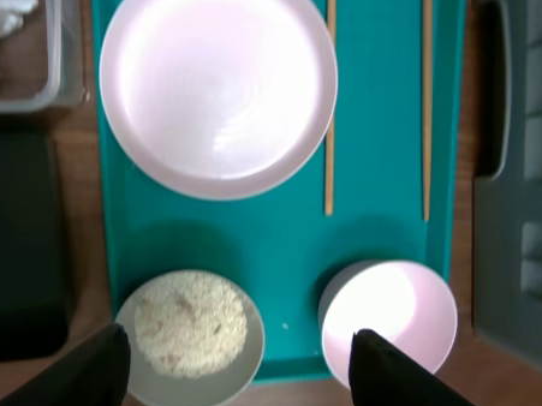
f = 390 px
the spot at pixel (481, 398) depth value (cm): 42
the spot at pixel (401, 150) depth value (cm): 36
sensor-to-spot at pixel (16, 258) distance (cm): 31
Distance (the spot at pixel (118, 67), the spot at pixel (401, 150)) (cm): 25
